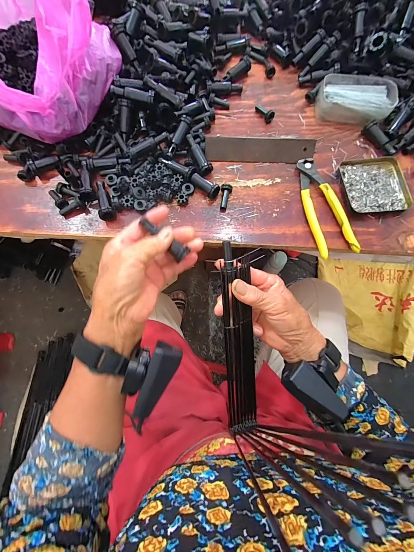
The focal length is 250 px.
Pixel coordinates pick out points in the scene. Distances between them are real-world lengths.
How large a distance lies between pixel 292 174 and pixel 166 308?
1.248ft

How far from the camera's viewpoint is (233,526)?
0.190 m

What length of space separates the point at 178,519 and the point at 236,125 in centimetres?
52.2

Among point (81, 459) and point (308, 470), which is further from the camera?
point (308, 470)

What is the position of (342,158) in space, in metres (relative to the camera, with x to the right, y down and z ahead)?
(0.225, -0.195, 0.413)

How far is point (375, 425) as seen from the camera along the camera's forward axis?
0.902ft

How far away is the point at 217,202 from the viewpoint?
1.292 feet

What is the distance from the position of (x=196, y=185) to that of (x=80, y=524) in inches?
16.14

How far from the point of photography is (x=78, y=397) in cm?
23.4

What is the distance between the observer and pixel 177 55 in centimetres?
41.4

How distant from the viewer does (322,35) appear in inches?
17.33

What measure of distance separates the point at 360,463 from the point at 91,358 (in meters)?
0.311

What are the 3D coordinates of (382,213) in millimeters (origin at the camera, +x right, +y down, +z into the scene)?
(269, -96, 382)

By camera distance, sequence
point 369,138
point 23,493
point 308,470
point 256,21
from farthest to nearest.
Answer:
point 256,21, point 369,138, point 308,470, point 23,493

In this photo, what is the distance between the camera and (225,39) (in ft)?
1.556

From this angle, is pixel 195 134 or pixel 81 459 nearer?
pixel 81 459

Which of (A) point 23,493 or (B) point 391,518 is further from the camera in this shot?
(A) point 23,493

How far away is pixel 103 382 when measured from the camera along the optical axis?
0.240 meters

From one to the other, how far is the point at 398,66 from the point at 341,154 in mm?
177

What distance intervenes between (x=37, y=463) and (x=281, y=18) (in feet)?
2.497

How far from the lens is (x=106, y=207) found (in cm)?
36.6

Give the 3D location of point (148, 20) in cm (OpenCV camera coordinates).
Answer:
(-9.9, -43.2, 42.0)

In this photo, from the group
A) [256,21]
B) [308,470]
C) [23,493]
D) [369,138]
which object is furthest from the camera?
[256,21]
